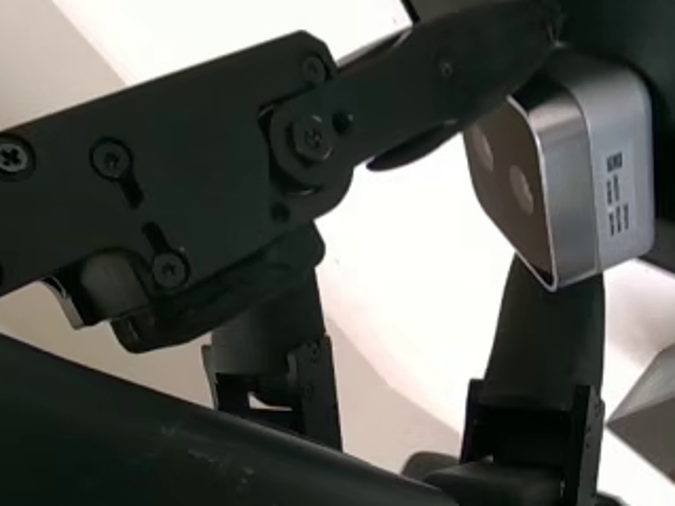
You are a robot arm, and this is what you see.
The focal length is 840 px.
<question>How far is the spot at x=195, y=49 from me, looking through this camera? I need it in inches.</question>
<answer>18.1</answer>
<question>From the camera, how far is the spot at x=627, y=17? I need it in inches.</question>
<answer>5.0</answer>
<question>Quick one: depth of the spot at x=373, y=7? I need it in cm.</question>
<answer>27.2</answer>
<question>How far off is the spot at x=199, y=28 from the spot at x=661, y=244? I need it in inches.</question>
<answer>12.0</answer>
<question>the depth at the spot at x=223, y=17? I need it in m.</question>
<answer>0.386</answer>
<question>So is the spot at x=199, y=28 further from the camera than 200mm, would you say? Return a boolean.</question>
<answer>true</answer>
